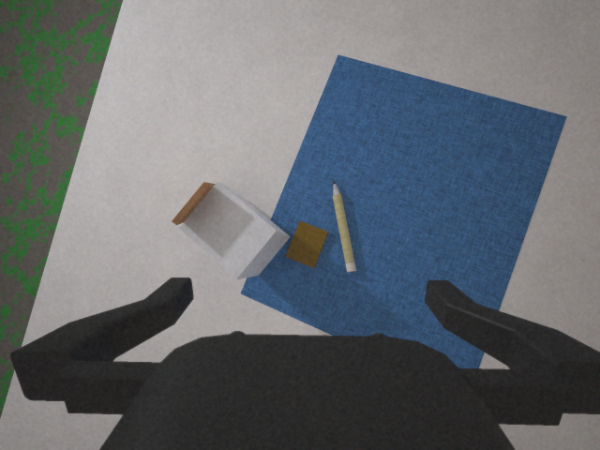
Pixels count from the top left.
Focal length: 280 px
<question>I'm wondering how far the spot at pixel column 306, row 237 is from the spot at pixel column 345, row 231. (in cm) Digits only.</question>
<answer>6.0</answer>
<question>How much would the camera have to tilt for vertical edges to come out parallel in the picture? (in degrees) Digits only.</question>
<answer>80</answer>
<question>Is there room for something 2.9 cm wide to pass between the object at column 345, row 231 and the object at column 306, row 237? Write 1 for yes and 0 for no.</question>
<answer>0</answer>
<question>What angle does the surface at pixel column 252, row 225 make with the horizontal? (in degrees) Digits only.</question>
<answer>0</answer>
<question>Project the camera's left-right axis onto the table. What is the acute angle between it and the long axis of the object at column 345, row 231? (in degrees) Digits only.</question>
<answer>80</answer>
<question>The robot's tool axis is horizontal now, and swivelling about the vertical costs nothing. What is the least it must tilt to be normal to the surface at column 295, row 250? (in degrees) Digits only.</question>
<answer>90</answer>
